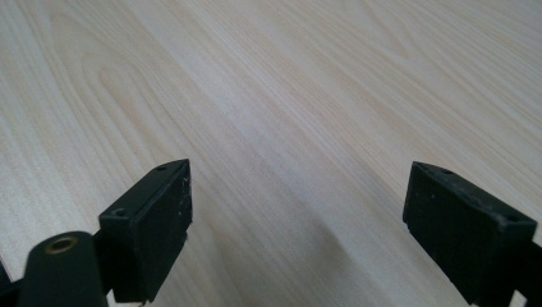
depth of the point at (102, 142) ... 0.130 m
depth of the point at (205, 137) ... 0.138 m
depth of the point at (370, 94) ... 0.165 m
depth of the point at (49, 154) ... 0.124 m
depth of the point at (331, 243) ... 0.124 m
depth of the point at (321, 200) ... 0.132 m
